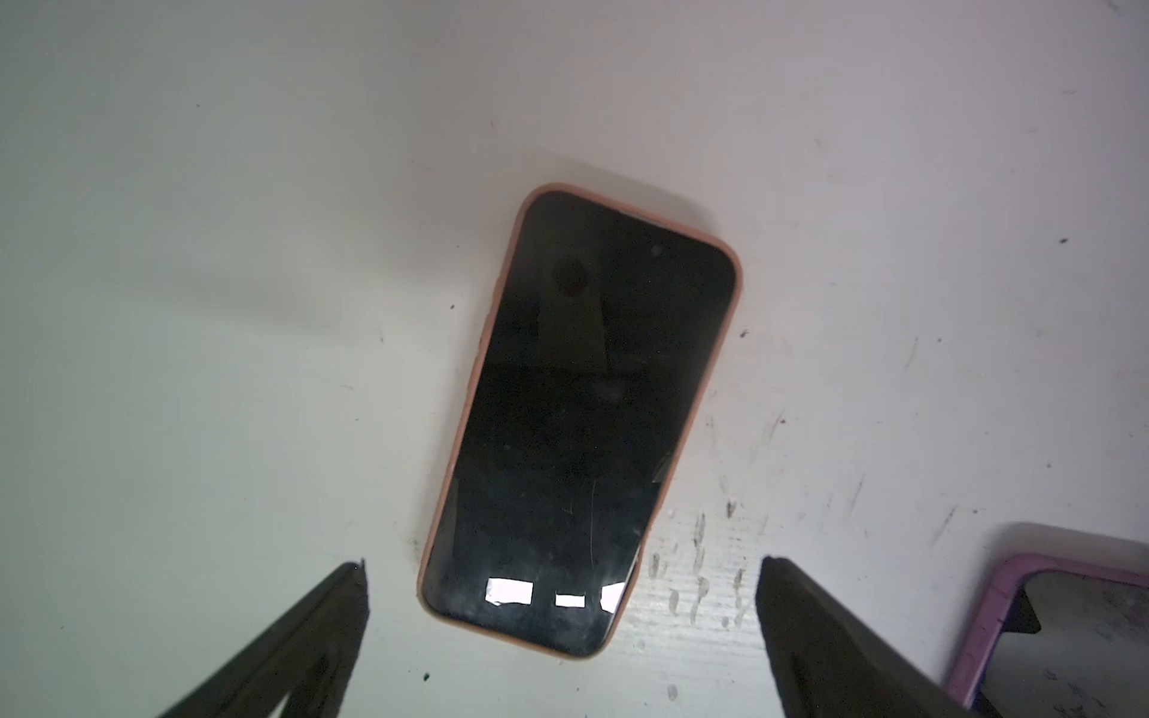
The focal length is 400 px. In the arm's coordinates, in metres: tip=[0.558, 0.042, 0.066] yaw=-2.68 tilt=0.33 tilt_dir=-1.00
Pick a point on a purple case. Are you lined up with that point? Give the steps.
Purple case: at (995, 615)
Where the gripper would land: (567, 490)
Gap right in the image ≈ 0.158 m
Gap up in the image ≈ -0.046 m
Image right, in the arm's axes = (cos(yaw), sin(yaw)) = (cos(-2.68), sin(-2.68)) = (-0.895, -0.445)
Image up, in the arm's axes = (-sin(yaw), cos(yaw)) = (0.445, -0.895)
Move = gap right × image right + gap up × image up = 0.158 × (-0.895, -0.445) + (-0.046) × (0.445, -0.895) = (-0.162, -0.029) m
New position = tip + move = (0.558, 0.042) + (-0.162, -0.029) = (0.396, 0.013) m
Distance to move = √((-0.162)² + (-0.029)²) = 0.165 m
Lined up (within 0.02 m)? 0.165 ≥ 0.02, so no
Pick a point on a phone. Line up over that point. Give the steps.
Phone: at (584, 422)
Where the gripper would land: (567, 490)
Gap right in the image ≈ 0.006 m
Gap up in the image ≈ 0.023 m
Image right, in the arm's axes = (cos(yaw), sin(yaw)) = (cos(-2.68), sin(-2.68)) = (-0.895, -0.445)
Image up, in the arm's axes = (-sin(yaw), cos(yaw)) = (0.445, -0.895)
Move = gap right × image right + gap up × image up = 0.006 × (-0.895, -0.445) + 0.023 × (0.445, -0.895) = (0.005, -0.023) m
New position = tip + move = (0.558, 0.042) + (0.005, -0.023) = (0.563, 0.019) m
Distance to move = √(0.005² + (-0.023)²) = 0.024 m
Lined up to begin with (within 0.02 m)? 0.024 ≥ 0.02, so no
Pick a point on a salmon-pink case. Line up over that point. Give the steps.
Salmon-pink case: at (449, 473)
Where the gripper would land: (567, 490)
Gap right in the image ≈ -0.041 m
Gap up in the image ≈ 0.006 m
Image right, in the arm's axes = (cos(yaw), sin(yaw)) = (cos(-2.68), sin(-2.68)) = (-0.895, -0.445)
Image up, in the arm's axes = (-sin(yaw), cos(yaw)) = (0.445, -0.895)
Move = gap right × image right + gap up × image up = -0.041 × (-0.895, -0.445) + 0.006 × (0.445, -0.895) = (0.039, 0.013) m
New position = tip + move = (0.558, 0.042) + (0.039, 0.013) = (0.597, 0.055) m
Distance to move = √(0.039² + 0.013²) = 0.041 m
Lined up to begin with (within 0.02 m)? 0.041 ≥ 0.02, so no
